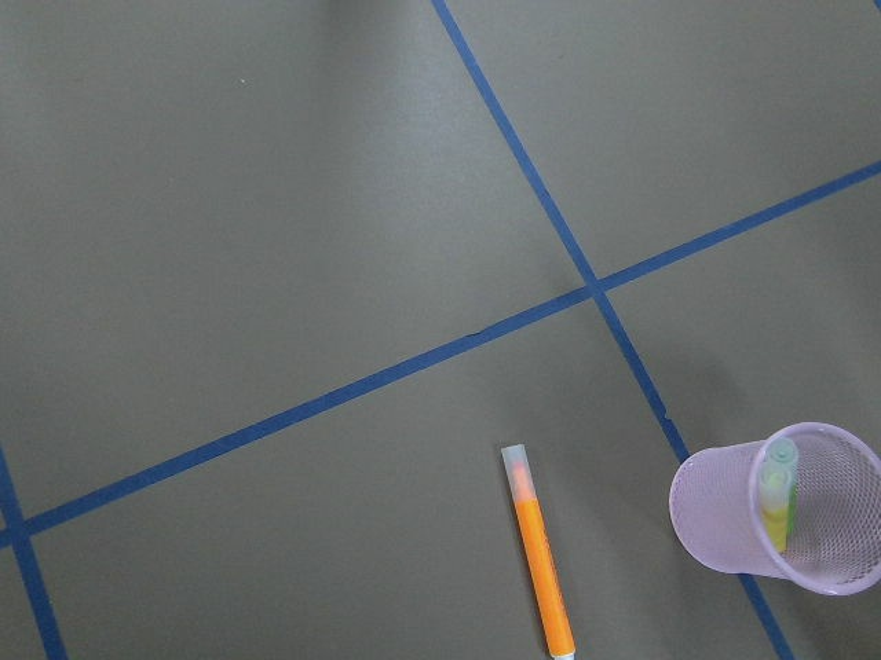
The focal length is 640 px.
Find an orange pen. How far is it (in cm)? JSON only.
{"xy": [536, 550], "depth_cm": 39.8}
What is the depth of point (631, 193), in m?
0.492
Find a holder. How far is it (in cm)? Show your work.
Pixel: (728, 531)
Edge pixels: (775, 433), (775, 578)
Span in the image = 578 - 433 = 145 px
True span ≈ 8.2 cm
Distance = focal length * true span / span in the image = 640 * 8.2 / 145 = 36.2 cm
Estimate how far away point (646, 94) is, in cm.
51.8
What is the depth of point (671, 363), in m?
0.459
